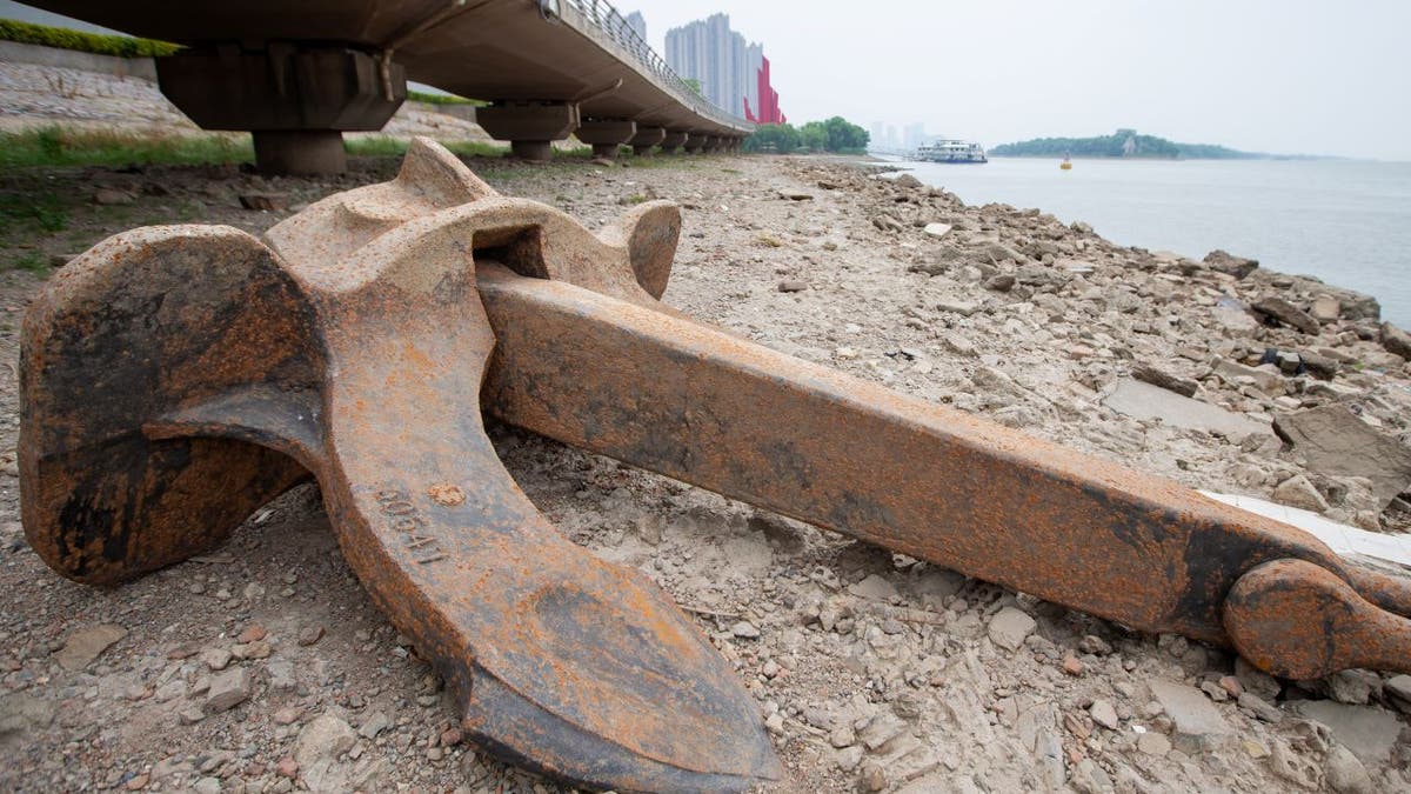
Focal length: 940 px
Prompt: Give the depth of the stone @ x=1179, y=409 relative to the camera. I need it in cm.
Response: Somewhere near 271.6 cm.

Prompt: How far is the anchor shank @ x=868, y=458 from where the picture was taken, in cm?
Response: Approximately 158.2 cm.

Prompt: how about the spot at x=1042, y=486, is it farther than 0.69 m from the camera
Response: Yep.

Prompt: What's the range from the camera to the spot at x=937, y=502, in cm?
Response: Somewhere near 157.7 cm.

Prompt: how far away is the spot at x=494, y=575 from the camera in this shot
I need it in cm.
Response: It's about 135.7 cm away.

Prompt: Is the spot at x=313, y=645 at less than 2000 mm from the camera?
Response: Yep.

